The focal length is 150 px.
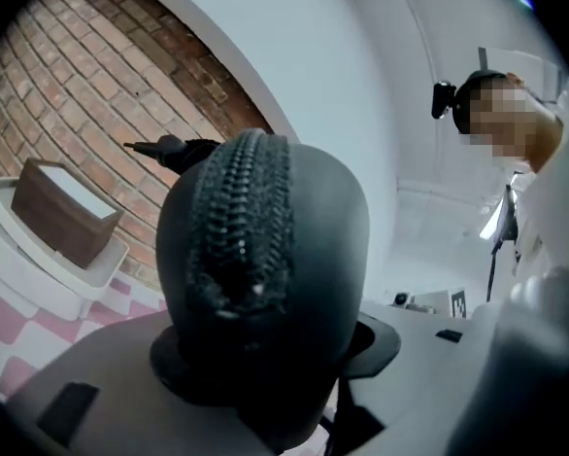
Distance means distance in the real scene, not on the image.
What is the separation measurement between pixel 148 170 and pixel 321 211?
0.470 metres

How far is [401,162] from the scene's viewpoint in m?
1.554

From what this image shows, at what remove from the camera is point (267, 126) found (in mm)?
484

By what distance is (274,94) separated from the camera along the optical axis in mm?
326

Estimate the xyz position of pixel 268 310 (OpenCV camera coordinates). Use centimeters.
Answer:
(-0.6, 3.1, 5.1)

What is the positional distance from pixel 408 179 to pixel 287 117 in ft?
7.033

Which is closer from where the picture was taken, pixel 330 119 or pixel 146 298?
pixel 146 298

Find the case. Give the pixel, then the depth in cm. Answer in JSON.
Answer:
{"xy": [267, 264], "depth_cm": 5.2}

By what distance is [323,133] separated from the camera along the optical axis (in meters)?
0.499

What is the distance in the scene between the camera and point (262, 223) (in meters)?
0.053

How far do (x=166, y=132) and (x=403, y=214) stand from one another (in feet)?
10.256

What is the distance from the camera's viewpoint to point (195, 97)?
0.301 metres

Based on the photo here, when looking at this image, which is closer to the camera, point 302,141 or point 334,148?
point 302,141

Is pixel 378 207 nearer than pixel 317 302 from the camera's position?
No

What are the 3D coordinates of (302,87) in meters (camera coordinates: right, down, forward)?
(0.067, -0.461, 0.372)

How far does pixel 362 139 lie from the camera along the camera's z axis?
0.735m

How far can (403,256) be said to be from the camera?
2724 mm

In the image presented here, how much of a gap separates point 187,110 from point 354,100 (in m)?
0.784
